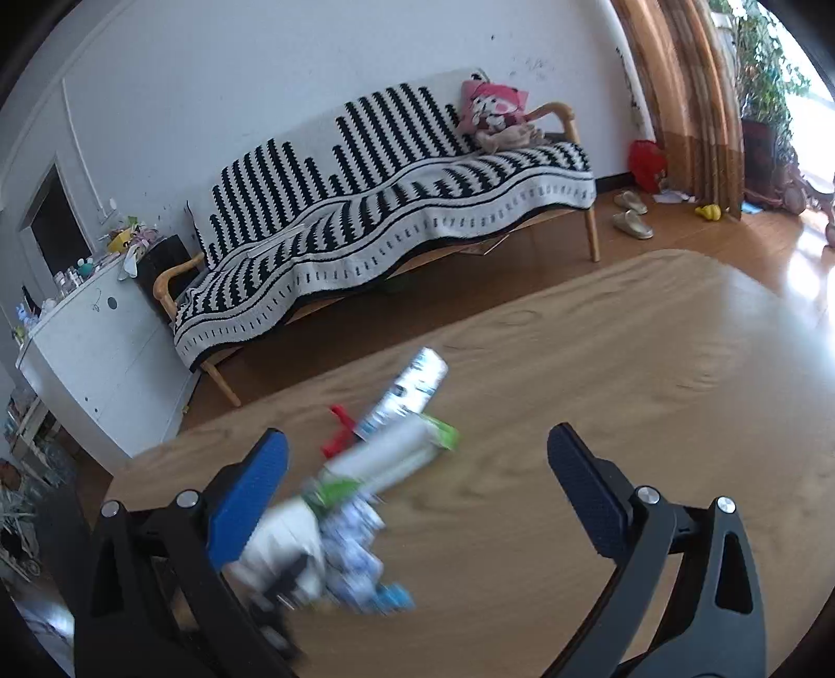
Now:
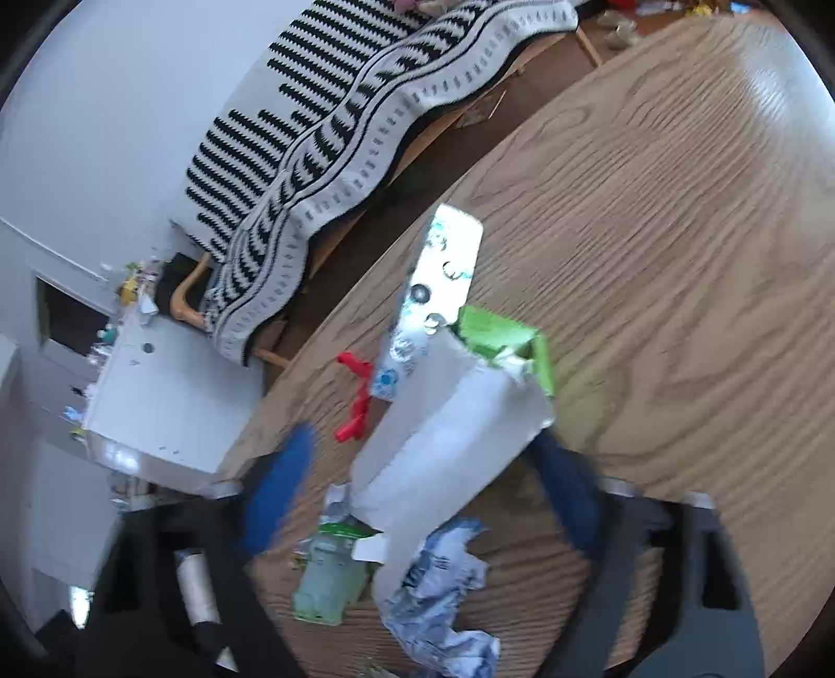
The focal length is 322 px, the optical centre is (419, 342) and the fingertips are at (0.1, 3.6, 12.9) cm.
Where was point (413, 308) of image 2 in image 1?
[391, 396]
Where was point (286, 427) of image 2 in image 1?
[260, 436]
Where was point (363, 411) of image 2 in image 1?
[339, 442]
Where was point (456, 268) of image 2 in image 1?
[426, 386]
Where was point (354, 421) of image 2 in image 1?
[336, 445]
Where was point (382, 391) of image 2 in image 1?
[363, 434]
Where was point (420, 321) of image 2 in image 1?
[395, 405]
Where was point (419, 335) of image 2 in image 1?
[394, 413]
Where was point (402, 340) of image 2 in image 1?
[383, 412]
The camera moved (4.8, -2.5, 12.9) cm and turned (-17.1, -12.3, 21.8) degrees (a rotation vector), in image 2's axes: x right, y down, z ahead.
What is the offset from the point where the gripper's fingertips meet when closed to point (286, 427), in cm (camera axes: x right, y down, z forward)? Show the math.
Match in image 1: (260, 436)
Lens distortion: large, but it has little effect on this depth
With the camera's turn undone = (260, 436) rotated by (17.1, 12.3, -21.8) degrees = (367, 370)
Parallax in x = 367 - 286 = 81 px
Pixels from centre = 367 - 419 = -52 px
Depth = (focal length * move right - pixels from centre * move ahead) / parallax = (322 * 4.8 - (-52) * 12.9) / 81 = (1545.6 - (-670.8)) / 81 = 2216.4 / 81 = 27.4 cm
Right of the camera ~ -12.4 cm
Down from the camera ~ 8.0 cm
From the fingertips = (right, down, depth) - fingertips = (-12.4, 8.0, 27.4) - (0.1, 3.6, 12.9) = (-12.5, 4.4, 14.5) cm
Would the fingertips close on that exact spot? no
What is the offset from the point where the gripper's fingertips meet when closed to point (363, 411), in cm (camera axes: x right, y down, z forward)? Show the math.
Match in image 1: (339, 442)
Lens distortion: small
With the camera's turn undone = (339, 442) rotated by (17.1, 12.3, -21.8) degrees = (433, 352)
Parallax in x = 433 - 363 = 70 px
Pixels from centre = 433 - 419 = 14 px
Depth = (focal length * move right - pixels from centre * move ahead) / parallax = (322 * 4.8 - 14 * 12.9) / 70 = (1545.6 - 180.6) / 70 = 1365 / 70 = 19.5 cm
Right of the camera = (x - centre x) * depth / focal length = (363 - 419) * 19.5 / 322 = -3.4 cm
Down from the camera = (y - centre y) * depth / focal length = (411 - 342) * 19.5 / 322 = 4.2 cm
From the fingertips = (right, down, depth) - fingertips = (-3.4, 4.2, 19.5) - (0.1, 3.6, 12.9) = (-3.5, 0.6, 6.6) cm
Would the fingertips close on that exact spot? no
